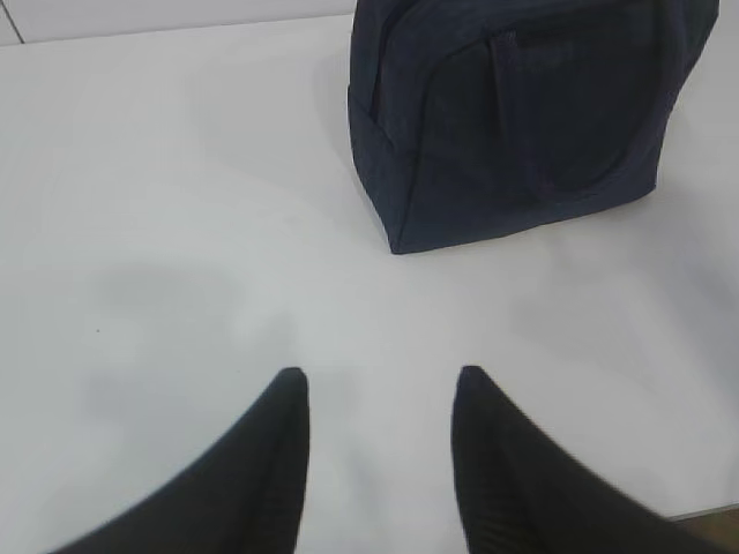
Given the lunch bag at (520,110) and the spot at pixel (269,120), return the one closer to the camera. lunch bag at (520,110)
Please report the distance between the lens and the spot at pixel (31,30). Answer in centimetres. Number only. 61
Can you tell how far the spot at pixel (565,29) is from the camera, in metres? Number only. 0.33
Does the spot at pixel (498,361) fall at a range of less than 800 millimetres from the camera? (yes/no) Yes
